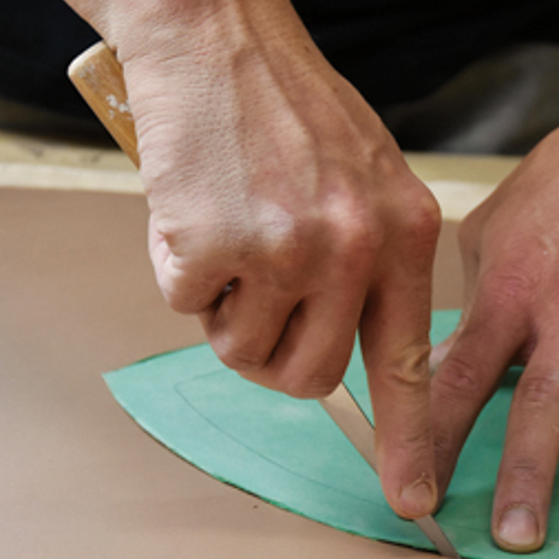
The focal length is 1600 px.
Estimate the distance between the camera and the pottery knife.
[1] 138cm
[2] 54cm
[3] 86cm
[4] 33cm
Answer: 2
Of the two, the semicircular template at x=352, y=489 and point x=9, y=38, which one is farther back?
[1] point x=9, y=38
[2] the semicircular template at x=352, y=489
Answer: 1
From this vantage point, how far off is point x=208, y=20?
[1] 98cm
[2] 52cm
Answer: 2
